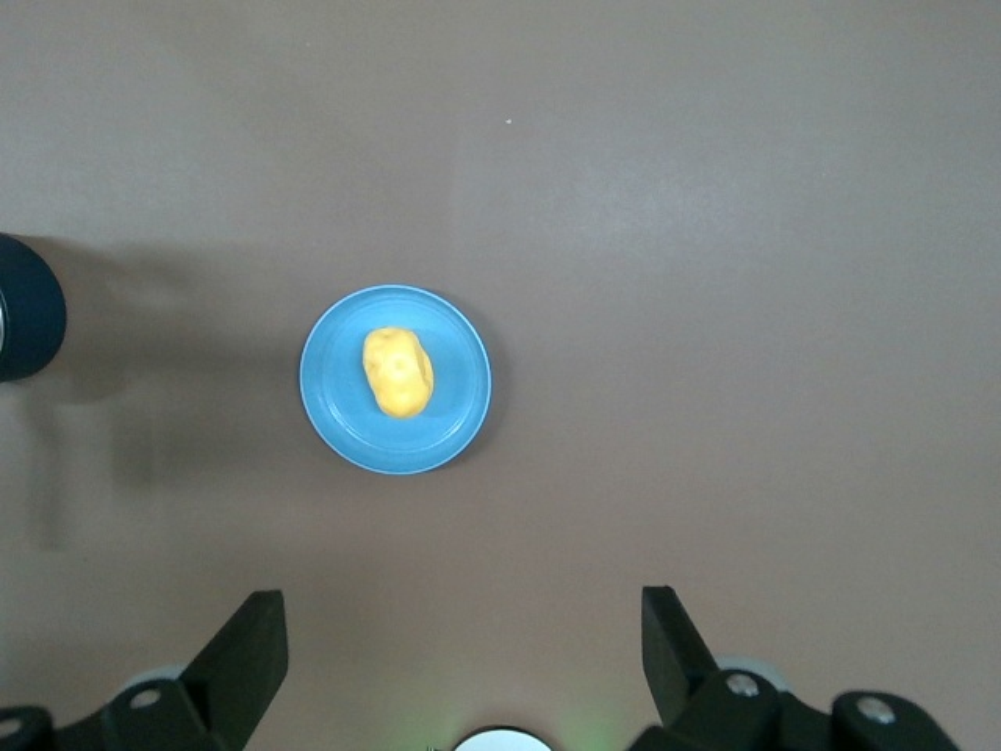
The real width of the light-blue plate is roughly 197 mm.
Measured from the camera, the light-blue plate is 647 mm away.
